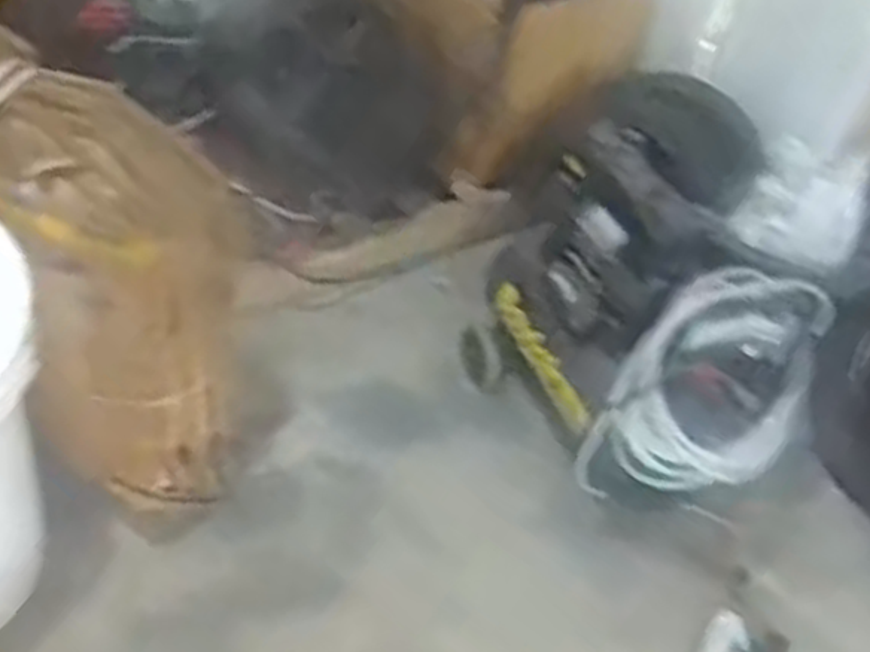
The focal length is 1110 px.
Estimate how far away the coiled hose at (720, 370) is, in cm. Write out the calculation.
Opposite edges: (748, 267), (628, 501)
Real size ≈ 36.0 cm
Apparent size = √((748 - 628)² + (501 - 267)²) = 263 px
Distance = focal length × real size / apparent size = 1110 × 36.0 / 263 = 151.9 cm
